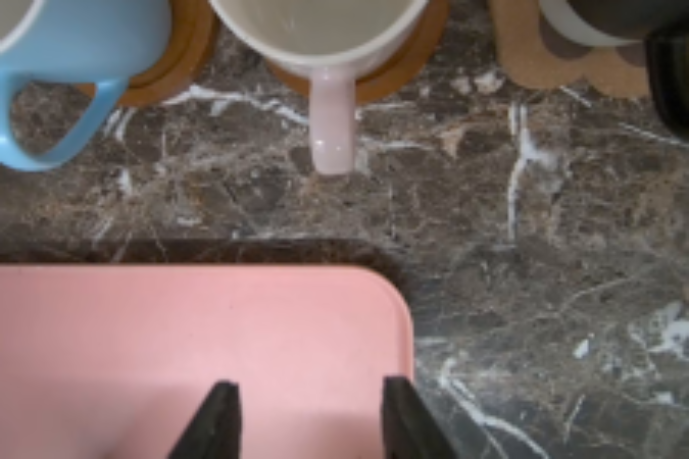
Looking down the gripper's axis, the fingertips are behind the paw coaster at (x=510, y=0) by 16.7 centimeters.
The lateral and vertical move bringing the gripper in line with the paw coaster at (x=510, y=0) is 10.7 centimeters to the right and 6.6 centimeters up.
